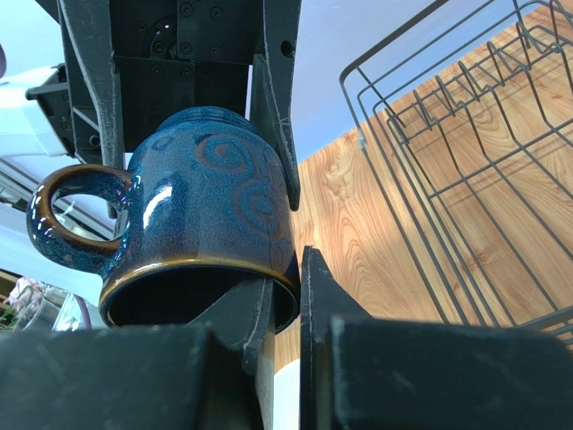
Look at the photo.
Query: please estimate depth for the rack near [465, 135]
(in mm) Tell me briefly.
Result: About 464 millimeters.
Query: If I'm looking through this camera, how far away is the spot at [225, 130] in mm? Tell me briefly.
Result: 139 millimeters from the camera.
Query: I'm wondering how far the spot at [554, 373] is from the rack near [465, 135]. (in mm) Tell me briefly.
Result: My estimate is 487 millimeters.
